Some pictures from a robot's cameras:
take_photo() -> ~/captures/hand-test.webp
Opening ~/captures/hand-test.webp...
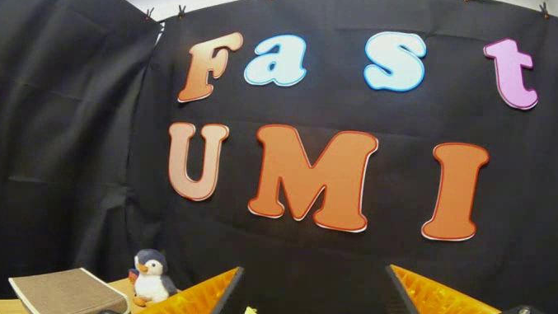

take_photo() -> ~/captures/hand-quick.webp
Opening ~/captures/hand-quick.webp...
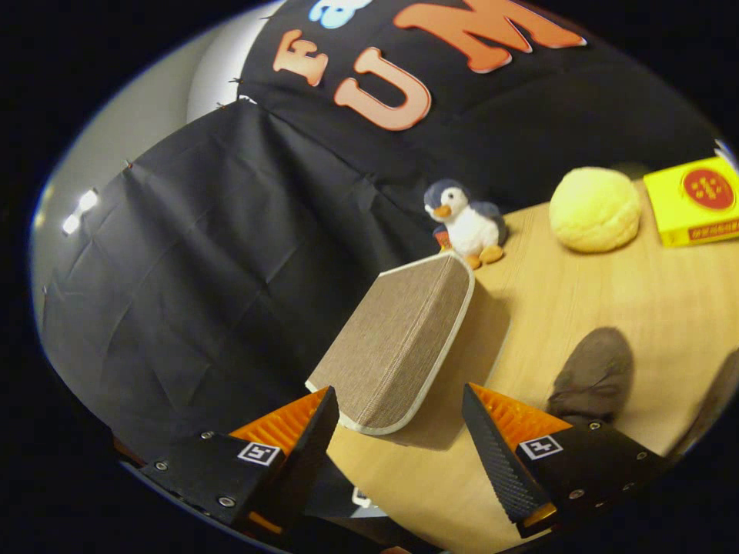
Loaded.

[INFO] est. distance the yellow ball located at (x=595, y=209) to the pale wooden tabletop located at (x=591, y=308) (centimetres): 15
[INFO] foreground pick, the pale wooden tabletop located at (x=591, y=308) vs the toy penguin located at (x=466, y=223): pale wooden tabletop
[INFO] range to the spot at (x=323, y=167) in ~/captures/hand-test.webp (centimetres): 74
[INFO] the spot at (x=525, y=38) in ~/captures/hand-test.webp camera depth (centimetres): 52
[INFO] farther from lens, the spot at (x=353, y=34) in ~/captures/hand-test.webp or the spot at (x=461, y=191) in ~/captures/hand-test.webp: spot at (x=353, y=34) in ~/captures/hand-test.webp
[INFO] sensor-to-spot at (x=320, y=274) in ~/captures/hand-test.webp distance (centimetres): 70
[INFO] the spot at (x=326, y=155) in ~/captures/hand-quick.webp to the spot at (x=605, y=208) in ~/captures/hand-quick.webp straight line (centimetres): 95
